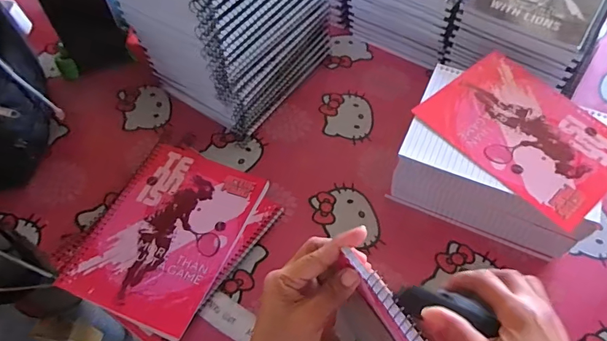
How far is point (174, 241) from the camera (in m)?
0.472
